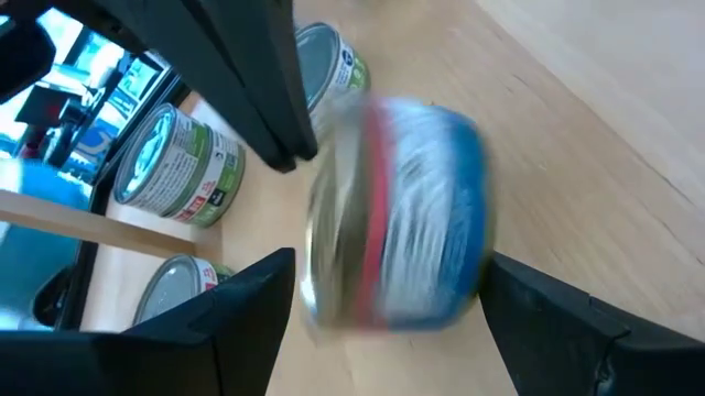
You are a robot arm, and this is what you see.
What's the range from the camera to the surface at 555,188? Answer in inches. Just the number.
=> 5.0
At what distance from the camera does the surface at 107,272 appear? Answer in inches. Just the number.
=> 16.5
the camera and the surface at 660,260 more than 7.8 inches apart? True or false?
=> False
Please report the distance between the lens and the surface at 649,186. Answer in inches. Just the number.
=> 4.3
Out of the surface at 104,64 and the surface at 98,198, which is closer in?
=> surface at 98,198
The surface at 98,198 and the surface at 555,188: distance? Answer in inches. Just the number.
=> 23.9
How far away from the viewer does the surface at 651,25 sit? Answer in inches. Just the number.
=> 5.0
